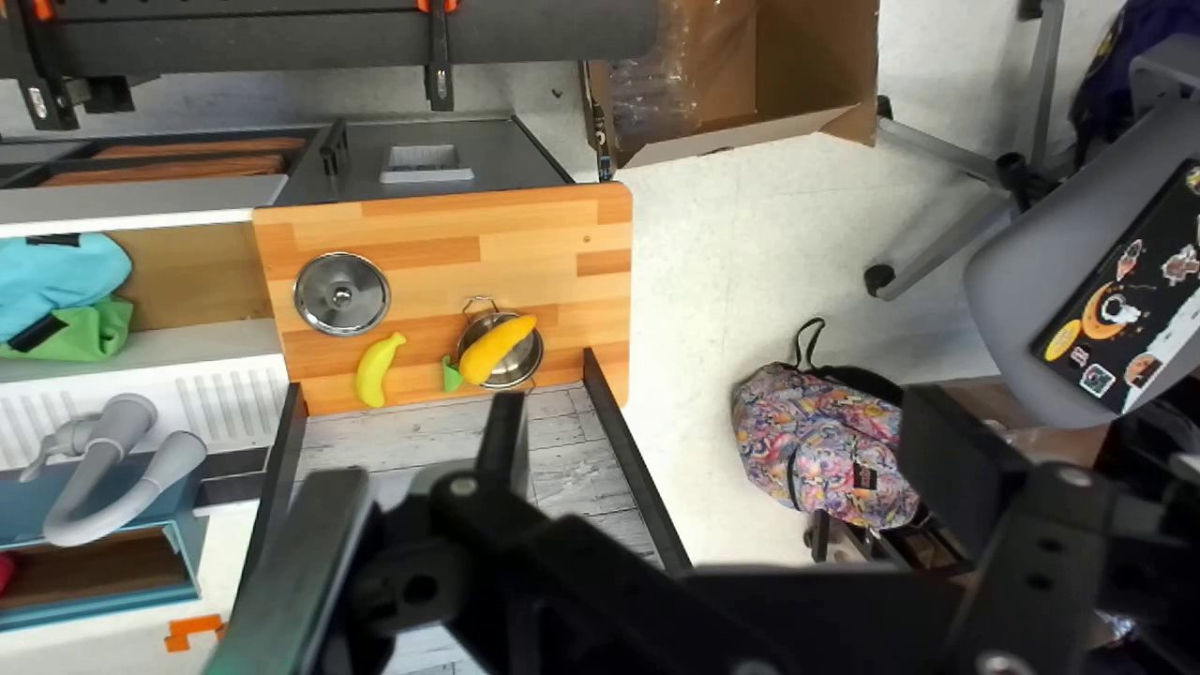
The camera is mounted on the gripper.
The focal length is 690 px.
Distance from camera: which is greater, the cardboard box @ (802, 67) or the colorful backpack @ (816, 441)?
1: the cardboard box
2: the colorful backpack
2
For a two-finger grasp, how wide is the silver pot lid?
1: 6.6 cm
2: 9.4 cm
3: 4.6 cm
2
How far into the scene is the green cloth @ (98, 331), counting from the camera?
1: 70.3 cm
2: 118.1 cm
1
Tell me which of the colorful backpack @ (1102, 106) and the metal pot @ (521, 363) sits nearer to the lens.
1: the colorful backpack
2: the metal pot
2
